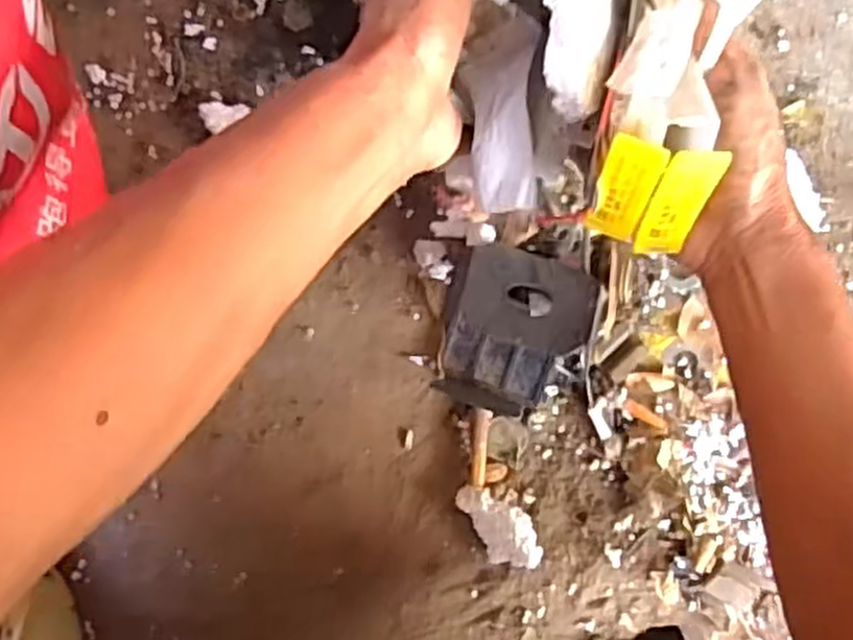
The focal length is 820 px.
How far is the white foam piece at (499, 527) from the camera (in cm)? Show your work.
Edge pixels: (466, 484), (516, 570)
True span ≈ 6.1 cm
Span in the image = √((516 − 466)² + (570 − 484)²) = 99 px
Depth = focal length × true span / span in the image = 820 × 6.1 / 99 = 50.5 cm
